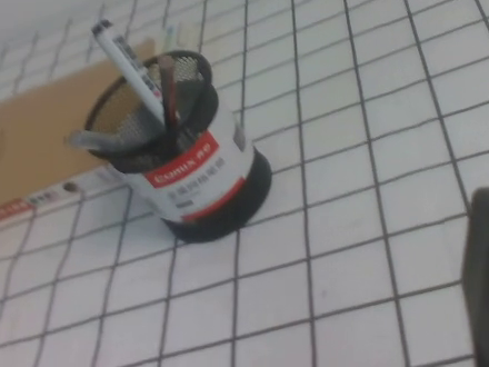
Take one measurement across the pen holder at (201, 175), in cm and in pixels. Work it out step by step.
Actual span: about 7.5 cm
Opposite edges: (129, 183), (235, 119)
Span in the image = sqrt((235 - 129)^2 + (183 - 119)^2) = 124 px
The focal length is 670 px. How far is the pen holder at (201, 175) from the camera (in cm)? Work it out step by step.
Depth = focal length * actual span / span in the image = 670 * 7.5 / 124 = 40.5 cm
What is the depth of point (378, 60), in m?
0.494
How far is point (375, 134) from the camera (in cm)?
44.2
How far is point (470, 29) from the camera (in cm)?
47.1
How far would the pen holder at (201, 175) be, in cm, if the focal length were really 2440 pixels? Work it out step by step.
Depth = focal length * actual span / span in the image = 2440 * 7.5 / 124 = 147.6 cm
